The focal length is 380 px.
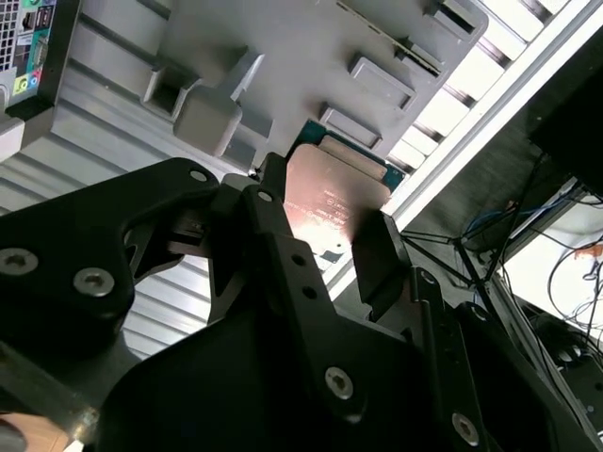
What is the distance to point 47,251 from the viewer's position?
0.064 metres

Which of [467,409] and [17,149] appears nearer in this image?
[467,409]

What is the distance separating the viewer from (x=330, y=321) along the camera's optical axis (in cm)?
7.4

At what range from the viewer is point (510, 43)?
297mm

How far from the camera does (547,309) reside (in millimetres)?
1459

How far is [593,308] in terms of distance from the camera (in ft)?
4.728

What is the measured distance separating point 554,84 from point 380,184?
1.256 m

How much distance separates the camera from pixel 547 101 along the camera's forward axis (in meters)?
1.120

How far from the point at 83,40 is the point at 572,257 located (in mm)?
1531

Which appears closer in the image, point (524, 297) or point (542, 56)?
point (542, 56)

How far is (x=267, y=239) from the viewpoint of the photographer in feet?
0.289

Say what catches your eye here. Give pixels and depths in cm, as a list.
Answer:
- grey holder plate (284, 56): 30.3 cm
- cpu (332, 198): 14.6 cm

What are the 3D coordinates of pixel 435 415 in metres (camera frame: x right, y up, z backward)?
(0.025, -0.035, -0.067)

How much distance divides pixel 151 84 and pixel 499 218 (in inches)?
49.36

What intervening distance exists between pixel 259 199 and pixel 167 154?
290mm

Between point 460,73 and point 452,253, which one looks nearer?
point 460,73

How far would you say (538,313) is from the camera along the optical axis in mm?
1528

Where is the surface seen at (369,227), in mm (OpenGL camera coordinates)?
(28, -1, -151)
